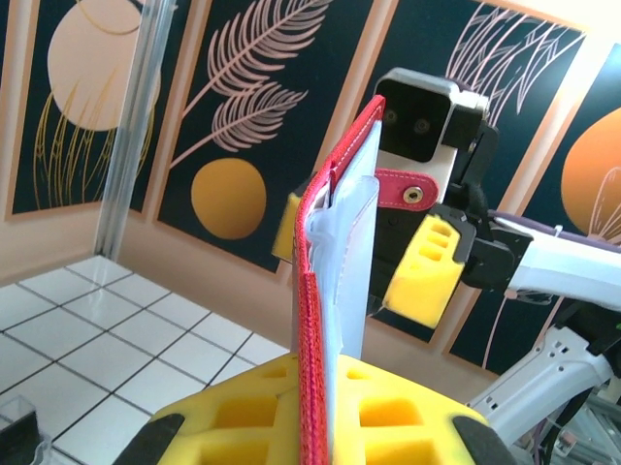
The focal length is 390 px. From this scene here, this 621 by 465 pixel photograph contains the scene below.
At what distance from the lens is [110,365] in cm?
58.3

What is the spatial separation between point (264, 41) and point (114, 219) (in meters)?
0.523

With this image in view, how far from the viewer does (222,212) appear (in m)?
0.844

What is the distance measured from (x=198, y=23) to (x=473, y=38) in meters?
0.524

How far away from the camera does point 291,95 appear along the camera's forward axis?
0.752 meters

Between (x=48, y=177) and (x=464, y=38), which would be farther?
(x=48, y=177)

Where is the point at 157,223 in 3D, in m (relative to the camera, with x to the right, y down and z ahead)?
(-0.350, -0.026, 0.887)

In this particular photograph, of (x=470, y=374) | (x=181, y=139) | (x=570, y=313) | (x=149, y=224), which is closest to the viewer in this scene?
(x=570, y=313)

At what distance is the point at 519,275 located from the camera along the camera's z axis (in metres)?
0.343

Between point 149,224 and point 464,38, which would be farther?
point 149,224

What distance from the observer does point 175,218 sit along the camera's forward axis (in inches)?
34.42

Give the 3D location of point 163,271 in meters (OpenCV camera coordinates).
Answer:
(-0.343, 0.088, 0.905)

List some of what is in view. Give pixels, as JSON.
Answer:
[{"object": "clear plastic tray", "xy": [19, 436]}]

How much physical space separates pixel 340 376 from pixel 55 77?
2.517 feet

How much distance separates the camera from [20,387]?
1.628 feet

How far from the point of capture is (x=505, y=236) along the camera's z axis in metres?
0.319

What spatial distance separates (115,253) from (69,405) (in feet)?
1.593

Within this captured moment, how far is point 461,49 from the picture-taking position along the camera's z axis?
0.662m
